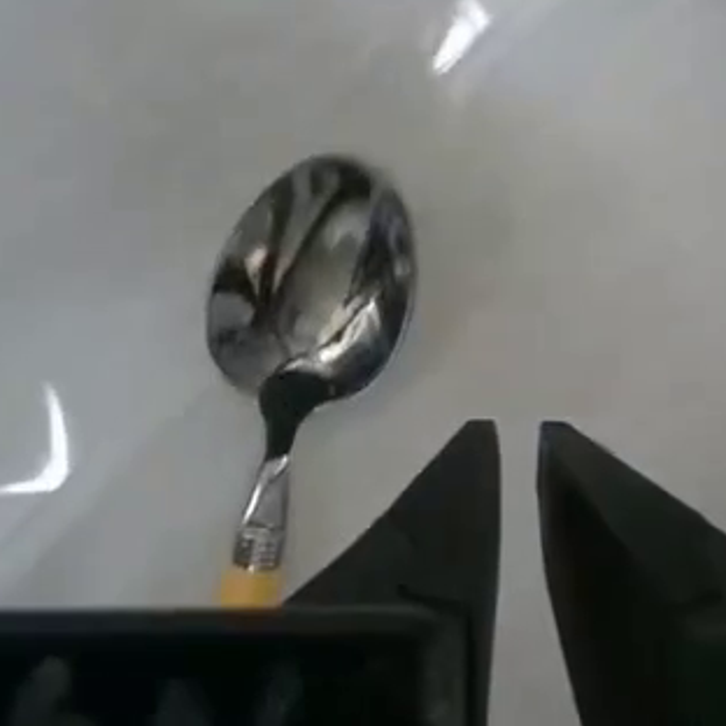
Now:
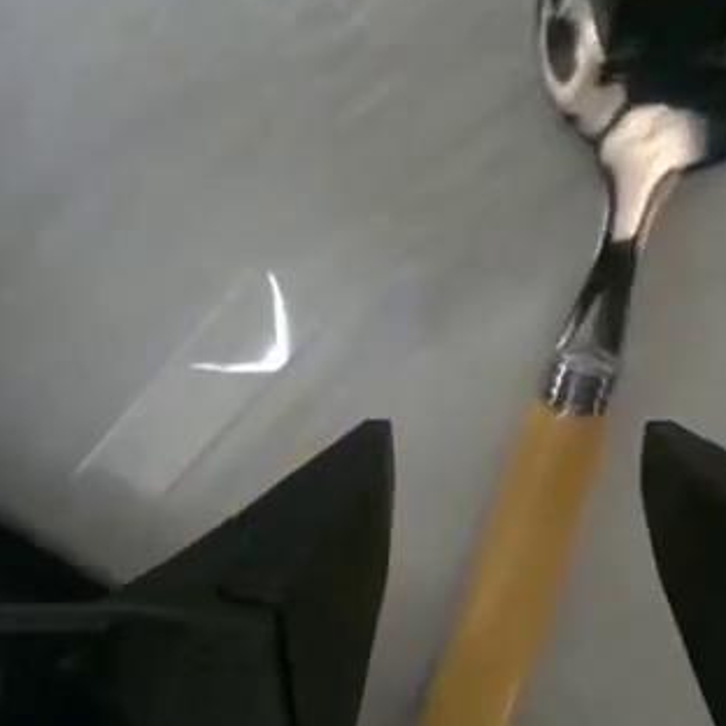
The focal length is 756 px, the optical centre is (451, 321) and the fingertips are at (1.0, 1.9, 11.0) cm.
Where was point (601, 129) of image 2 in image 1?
[251, 387]
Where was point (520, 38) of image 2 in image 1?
[194, 332]
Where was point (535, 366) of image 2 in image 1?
[231, 536]
